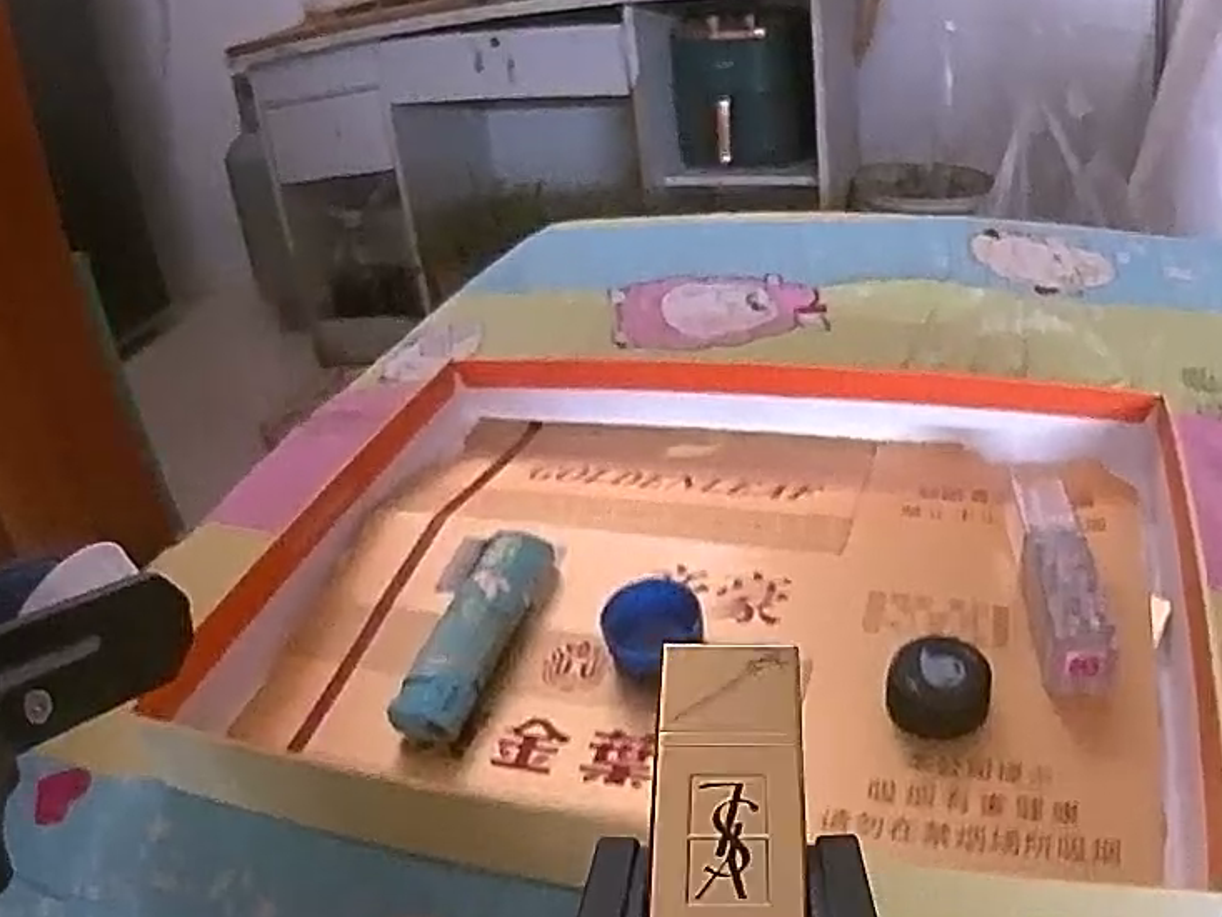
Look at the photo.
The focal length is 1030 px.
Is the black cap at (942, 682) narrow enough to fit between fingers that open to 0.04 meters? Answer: yes
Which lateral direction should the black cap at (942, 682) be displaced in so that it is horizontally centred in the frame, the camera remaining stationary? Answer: left
